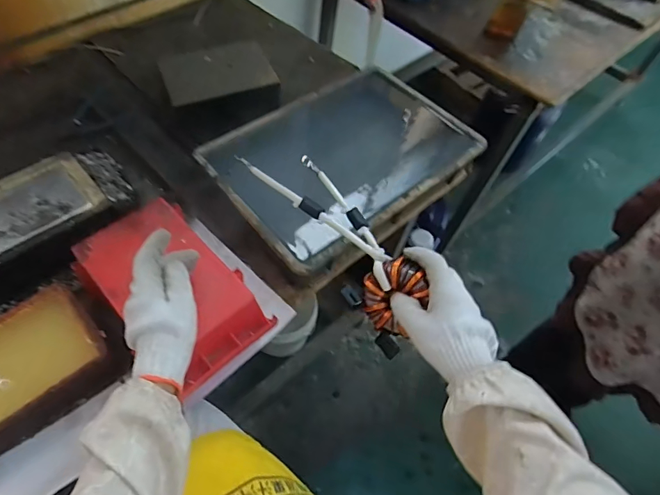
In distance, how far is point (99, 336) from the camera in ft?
1.670

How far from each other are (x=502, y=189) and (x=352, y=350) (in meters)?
0.939

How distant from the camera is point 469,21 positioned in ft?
4.053

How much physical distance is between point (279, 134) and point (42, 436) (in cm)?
57.7

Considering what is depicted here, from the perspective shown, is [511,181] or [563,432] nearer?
[563,432]

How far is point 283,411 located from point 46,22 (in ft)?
3.937

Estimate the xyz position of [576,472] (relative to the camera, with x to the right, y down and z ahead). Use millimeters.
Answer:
(185, 171, 345)

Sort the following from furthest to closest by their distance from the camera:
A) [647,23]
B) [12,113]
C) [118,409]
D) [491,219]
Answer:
[491,219] > [647,23] > [12,113] > [118,409]

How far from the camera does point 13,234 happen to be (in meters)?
0.560

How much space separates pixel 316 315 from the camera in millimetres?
1321

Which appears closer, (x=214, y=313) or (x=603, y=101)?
(x=214, y=313)

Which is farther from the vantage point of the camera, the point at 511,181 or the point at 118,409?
the point at 511,181

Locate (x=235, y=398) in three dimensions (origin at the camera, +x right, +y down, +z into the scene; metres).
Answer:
(-0.269, 0.424, 1.193)

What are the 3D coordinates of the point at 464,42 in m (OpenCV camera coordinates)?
(0.360, -0.556, 1.201)

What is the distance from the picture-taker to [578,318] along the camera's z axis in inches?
36.89

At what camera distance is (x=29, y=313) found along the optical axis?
0.520 metres

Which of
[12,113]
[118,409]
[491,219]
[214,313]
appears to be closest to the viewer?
[118,409]

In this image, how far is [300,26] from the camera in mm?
1489

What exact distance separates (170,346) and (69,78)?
73.7 centimetres

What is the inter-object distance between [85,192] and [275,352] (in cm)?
77.5

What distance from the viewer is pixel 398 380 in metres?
1.425

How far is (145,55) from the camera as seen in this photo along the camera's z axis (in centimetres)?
97.3

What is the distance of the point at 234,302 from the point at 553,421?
0.337 meters
